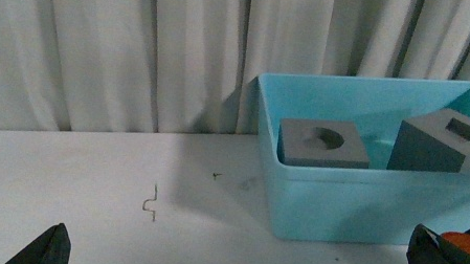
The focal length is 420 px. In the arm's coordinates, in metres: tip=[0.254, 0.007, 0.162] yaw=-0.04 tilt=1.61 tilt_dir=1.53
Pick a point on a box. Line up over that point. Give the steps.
Box: at (375, 203)
Where the gripper would land: below the picture
Gap right in the picture ≈ 0.184 m
Gap up in the picture ≈ 0.265 m
Picture right, in the arm's axes = (cos(yaw), sin(yaw)) = (cos(-0.04), sin(-0.04)) = (0.999, -0.040)
Picture up, in the arm's axes = (-sin(yaw), cos(yaw)) = (0.040, 0.999)
Move = gap right * picture right + gap up * picture up = 0.184 * (0.999, -0.040) + 0.265 * (0.040, 0.999) = (0.194, 0.257) m
New position = tip + move = (0.254, 0.007) + (0.194, 0.257) = (0.448, 0.264) m
Length of the move = sqrt(0.194^2 + 0.257^2) = 0.322 m
Lined up to begin with (within 0.02 m)? 0.322 >= 0.02, so no
